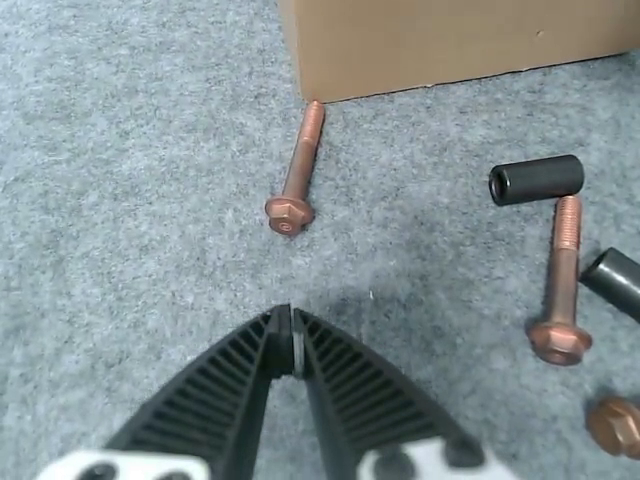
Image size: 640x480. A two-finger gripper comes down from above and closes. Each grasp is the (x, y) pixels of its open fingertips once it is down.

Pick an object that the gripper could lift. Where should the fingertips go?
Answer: [[287, 255], [292, 192]]

